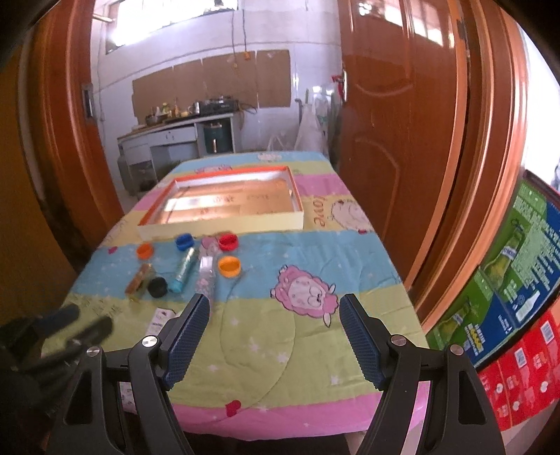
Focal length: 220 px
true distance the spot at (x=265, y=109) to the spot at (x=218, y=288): 217 centimetres.
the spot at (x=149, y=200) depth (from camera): 49 centimetres.
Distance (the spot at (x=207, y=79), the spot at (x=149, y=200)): 201 centimetres.
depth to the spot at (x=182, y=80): 167 centimetres.
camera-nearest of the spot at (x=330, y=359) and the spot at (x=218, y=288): The spot at (x=330, y=359).
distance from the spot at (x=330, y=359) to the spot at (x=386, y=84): 83 centimetres.
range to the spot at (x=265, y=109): 193 centimetres.
